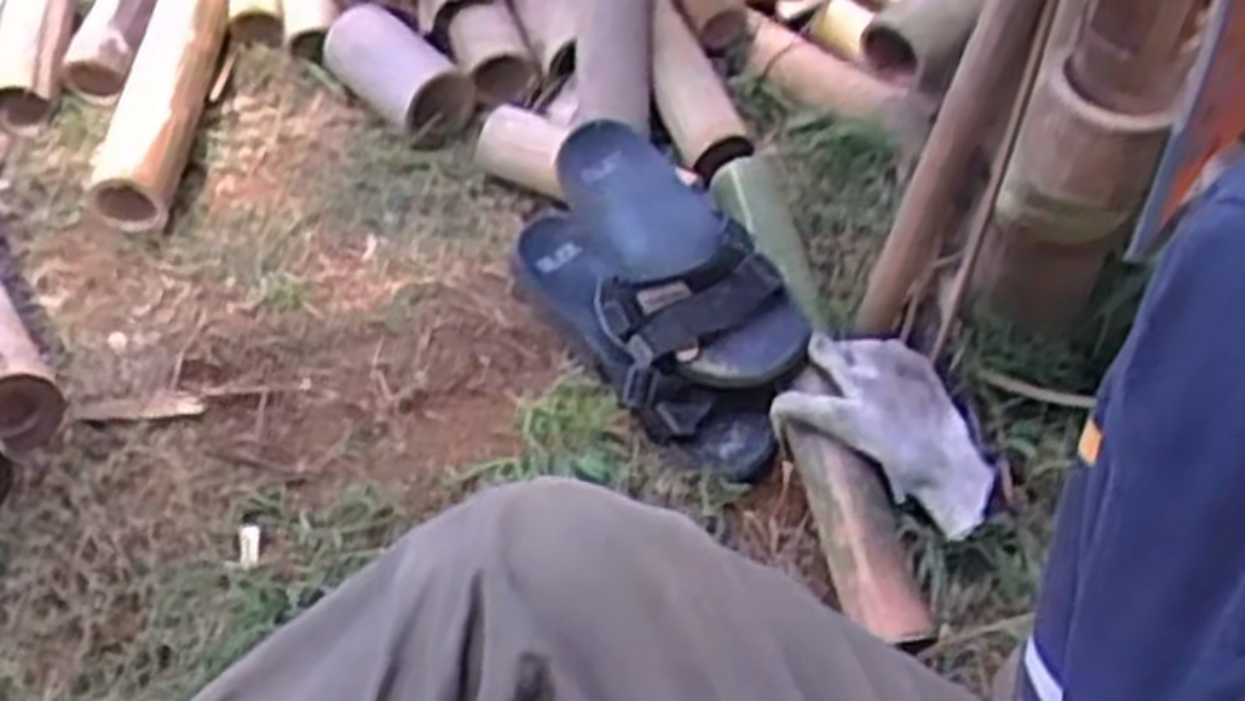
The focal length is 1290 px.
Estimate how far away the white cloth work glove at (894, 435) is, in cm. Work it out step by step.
Edges: (778, 394), (981, 524)
Physical span ≈ 17.9 cm
Span in pixels = √((981 − 778)² + (524 − 394)²) = 241 px
Depth = focal length × physical span ÷ span in pixels = 1290 × 17.9 ÷ 241 = 95.8 cm
